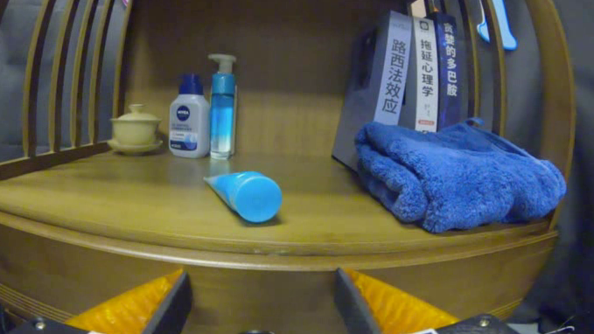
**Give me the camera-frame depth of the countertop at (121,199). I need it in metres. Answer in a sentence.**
Relative to the camera, the countertop at (121,199) sits at a depth of 0.194 metres.

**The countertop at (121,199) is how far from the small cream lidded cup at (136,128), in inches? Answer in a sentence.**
The segment joining the small cream lidded cup at (136,128) and the countertop at (121,199) has a length of 9.1 inches.

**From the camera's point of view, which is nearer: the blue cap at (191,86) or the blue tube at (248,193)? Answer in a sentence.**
Between the blue cap at (191,86) and the blue tube at (248,193), the one more in the foreground is the blue tube.

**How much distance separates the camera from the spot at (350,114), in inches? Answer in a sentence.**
Seen from the camera, the spot at (350,114) lies at a depth of 17.7 inches.

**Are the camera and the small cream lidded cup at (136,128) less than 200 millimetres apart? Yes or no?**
No.

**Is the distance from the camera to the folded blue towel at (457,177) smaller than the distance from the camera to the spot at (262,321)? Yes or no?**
No.

